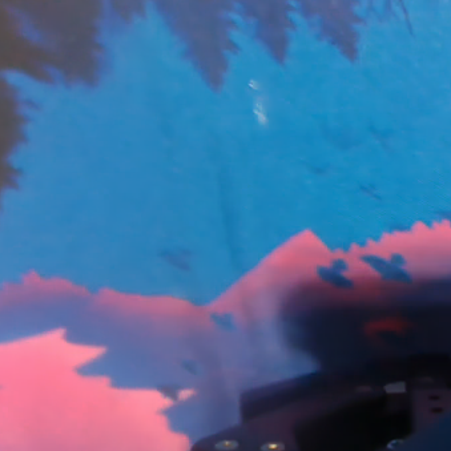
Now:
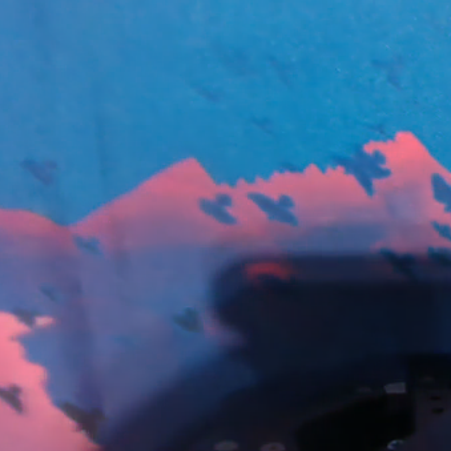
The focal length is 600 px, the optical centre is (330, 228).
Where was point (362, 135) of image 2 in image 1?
out of view
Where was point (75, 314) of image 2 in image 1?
[215, 385]
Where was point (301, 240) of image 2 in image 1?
[415, 294]
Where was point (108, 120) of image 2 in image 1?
[229, 204]
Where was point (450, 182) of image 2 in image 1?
out of view
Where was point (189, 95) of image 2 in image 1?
[300, 171]
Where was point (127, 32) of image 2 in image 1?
[239, 122]
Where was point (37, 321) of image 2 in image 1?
[180, 394]
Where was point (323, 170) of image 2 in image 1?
[430, 226]
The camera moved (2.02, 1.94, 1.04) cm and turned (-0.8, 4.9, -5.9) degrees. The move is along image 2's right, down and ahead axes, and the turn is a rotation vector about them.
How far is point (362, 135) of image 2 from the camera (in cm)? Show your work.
In image 1: out of view, so can't triangulate
Estimated depth: about 21.1 cm
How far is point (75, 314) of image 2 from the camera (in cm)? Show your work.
In image 1: (215, 385)
Lens distortion: small
Corrected for the turn = (215, 385) rotated by (0.8, -4.9, 5.9) degrees = (146, 364)
Shift in x = 146 - 75 = 71 px
Pixels from centre = 146 - 330 = -184 px
Depth = (focal length * move right - pixels from centre * move ahead) / shift = (600 * 2.02 - (-184) * 1.04) / 71 = (1212 - (-191.36)) / 71 = 1403.36 / 71 = 19.8 cm
